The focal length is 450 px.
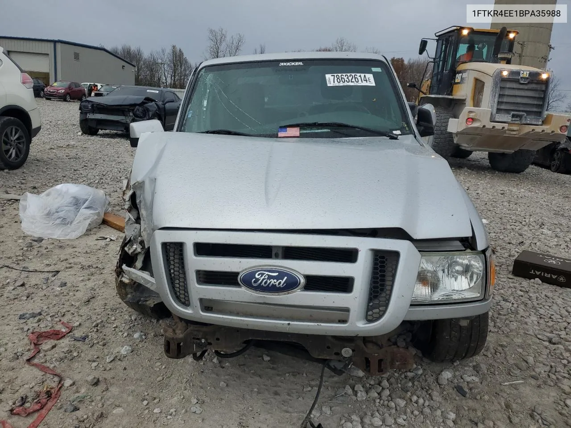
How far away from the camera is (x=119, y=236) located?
4.63 meters

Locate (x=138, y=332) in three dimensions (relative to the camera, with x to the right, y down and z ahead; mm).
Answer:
(-945, 764, 2891)

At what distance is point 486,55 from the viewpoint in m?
10.1

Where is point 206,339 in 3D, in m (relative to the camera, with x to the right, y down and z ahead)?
(-0.37, 0.59, 2.10)

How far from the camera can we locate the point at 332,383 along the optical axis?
2.46 meters

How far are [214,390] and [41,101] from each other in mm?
29003

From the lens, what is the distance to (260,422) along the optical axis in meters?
2.16

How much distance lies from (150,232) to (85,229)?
116 inches

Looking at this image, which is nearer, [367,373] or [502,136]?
[367,373]

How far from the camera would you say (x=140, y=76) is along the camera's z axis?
58.7 metres

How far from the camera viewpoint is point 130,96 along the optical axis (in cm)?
1123

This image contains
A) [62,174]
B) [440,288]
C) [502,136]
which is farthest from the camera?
[502,136]

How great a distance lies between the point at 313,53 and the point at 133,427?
9.33 feet

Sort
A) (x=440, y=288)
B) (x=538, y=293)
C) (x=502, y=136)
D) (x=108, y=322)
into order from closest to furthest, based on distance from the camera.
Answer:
(x=440, y=288)
(x=108, y=322)
(x=538, y=293)
(x=502, y=136)

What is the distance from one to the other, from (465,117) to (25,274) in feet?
25.0

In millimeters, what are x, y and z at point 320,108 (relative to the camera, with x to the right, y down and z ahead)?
(254, -754, 3215)

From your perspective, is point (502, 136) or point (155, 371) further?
point (502, 136)

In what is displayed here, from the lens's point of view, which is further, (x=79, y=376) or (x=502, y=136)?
(x=502, y=136)

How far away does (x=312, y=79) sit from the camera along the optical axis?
11.0 ft

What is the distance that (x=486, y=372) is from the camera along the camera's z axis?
2588mm

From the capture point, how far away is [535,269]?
13.1ft

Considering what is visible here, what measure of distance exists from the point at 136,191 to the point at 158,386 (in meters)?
1.05

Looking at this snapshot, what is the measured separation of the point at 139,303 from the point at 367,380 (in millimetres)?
1321
